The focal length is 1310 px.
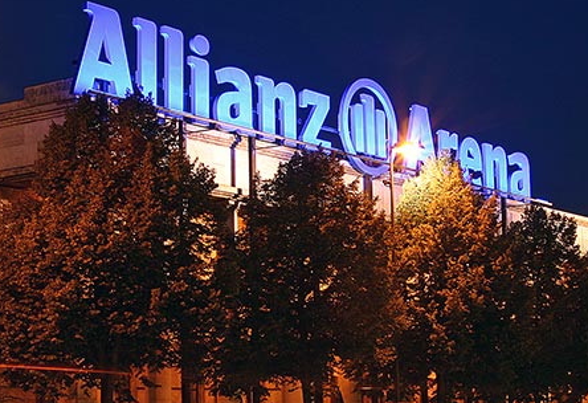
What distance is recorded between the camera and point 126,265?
116 feet

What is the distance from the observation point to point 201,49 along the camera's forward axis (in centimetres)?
5360

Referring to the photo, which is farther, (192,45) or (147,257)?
(192,45)

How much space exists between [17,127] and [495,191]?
30882 millimetres

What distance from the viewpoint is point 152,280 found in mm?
35813

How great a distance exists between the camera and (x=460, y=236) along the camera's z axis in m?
46.1

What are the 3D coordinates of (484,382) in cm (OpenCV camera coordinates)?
(658, 626, 4506)

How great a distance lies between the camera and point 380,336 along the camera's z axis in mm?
40897

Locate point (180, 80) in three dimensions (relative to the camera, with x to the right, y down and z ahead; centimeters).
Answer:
(-439, -472, 5175)

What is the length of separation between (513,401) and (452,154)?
21.3 meters

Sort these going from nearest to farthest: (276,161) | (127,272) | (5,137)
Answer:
(127,272) < (5,137) < (276,161)

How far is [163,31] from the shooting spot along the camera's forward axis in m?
51.3

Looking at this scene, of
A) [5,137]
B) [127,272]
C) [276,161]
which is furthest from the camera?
[276,161]

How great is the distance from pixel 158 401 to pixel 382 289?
42.5 ft

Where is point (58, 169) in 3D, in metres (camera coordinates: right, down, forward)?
(-6.55, -0.90, 37.24)

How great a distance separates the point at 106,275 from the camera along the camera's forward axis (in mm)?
35111

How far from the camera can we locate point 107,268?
35.1m

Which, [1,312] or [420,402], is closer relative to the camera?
[1,312]

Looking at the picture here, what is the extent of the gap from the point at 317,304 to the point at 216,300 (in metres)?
4.58

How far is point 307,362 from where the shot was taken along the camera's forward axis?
1561 inches

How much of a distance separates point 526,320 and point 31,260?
18.2 metres

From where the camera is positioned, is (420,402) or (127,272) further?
(420,402)

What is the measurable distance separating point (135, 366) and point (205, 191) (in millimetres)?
5284
